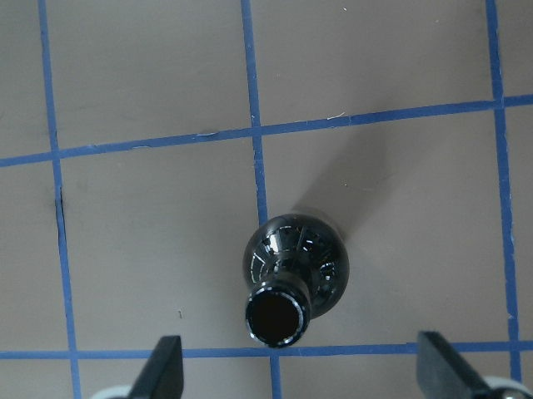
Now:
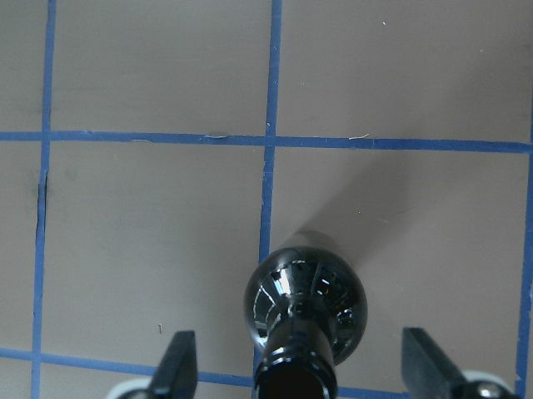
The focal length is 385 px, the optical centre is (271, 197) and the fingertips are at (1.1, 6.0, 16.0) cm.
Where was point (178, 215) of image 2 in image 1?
[182, 210]
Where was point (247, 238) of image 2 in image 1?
[247, 222]
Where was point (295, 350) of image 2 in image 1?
[275, 282]
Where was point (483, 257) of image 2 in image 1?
[464, 210]
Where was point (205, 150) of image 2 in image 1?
[199, 148]
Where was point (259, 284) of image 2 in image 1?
[253, 252]
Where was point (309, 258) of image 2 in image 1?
[294, 223]
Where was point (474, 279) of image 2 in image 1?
[458, 231]
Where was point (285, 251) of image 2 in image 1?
[273, 220]
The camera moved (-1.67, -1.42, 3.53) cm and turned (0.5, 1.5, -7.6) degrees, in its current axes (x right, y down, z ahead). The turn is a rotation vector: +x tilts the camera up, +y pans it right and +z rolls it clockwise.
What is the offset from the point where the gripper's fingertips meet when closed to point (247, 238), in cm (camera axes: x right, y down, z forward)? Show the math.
Match in image 1: (247, 222)
Lens distortion: small
Corrected for the turn = (247, 222) rotated by (-0.5, -1.5, 7.6) degrees = (234, 221)
Parallax in y = 221 - 238 = -17 px
Pixels from centre = 221 - 197 = 24 px
Depth = (focal length * move down - pixels from centre * move ahead) / parallax = (385 * (-1.42) - 24 * 3.53) / (-17) = (-546.7 - 84.72) / (-17) = -631.42 / (-17) = 37.1 cm
Right of the camera = (x - centre x) * depth / focal length = (247 - 271) * 37.1 / 385 = -2.3 cm
Down from the camera = (y - centre y) * depth / focal length = (238 - 197) * 37.1 / 385 = 4.0 cm
Offset = (right, down, depth) - fingertips = (-2.3, 4.0, 37.1) - (1.1, 6.0, 16.0) = (-3.4, -2.0, 21.1) cm
Between the fingers? no
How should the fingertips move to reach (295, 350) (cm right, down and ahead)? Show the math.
Match in image 1: (275, 282)
Lens distortion: small
Corrected for the turn = (275, 282) rotated by (-0.5, -1.5, 7.6) degrees = (253, 285)
Parallax in y = 285 - 350 = -65 px
Pixels from centre = 285 - 197 = 88 px
Depth = (focal length * move down - pixels from centre * move ahead) / parallax = (385 * (-1.42) - 88 * 3.53) / (-65) = (-546.7 - 310.64) / (-65) = -857.34 / (-65) = 13.2 cm
Right of the camera = (x - centre x) * depth / focal length = (295 - 271) * 13.2 / 385 = 0.8 cm
Down from the camera = (y - centre y) * depth / focal length = (350 - 197) * 13.2 / 385 = 5.2 cm
Offset = (right, down, depth) - fingertips = (0.8, 5.2, 13.2) - (1.1, 6.0, 16.0) = (-0.3, -0.8, -2.8) cm
Between the fingers? maybe
